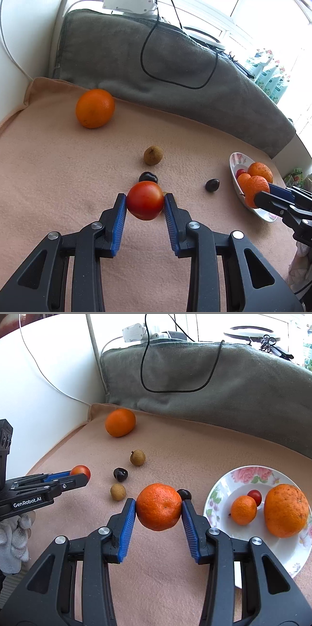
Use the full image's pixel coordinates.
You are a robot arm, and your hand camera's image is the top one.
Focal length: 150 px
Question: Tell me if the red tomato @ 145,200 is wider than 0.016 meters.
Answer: Yes.

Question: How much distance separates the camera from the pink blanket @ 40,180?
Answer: Close to 0.141 meters.

